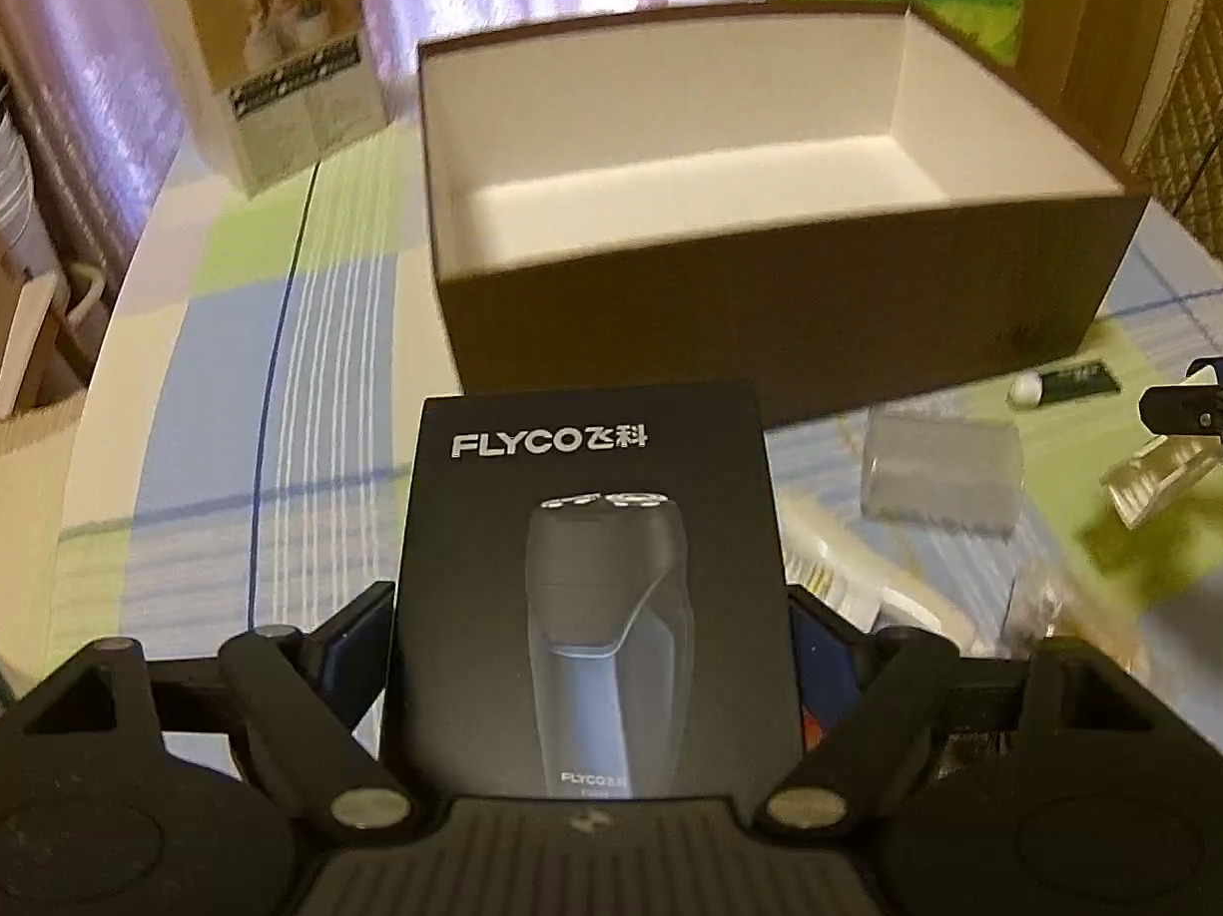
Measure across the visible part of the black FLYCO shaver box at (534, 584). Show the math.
Actual span ≈ 6.7 cm
Endpoints: (399, 575), (784, 601)
Span in pixels = sqrt((784 - 399)^2 + (601 - 575)^2) = 386 px
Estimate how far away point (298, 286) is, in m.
0.439
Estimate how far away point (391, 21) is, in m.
1.304
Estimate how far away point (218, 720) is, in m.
0.083
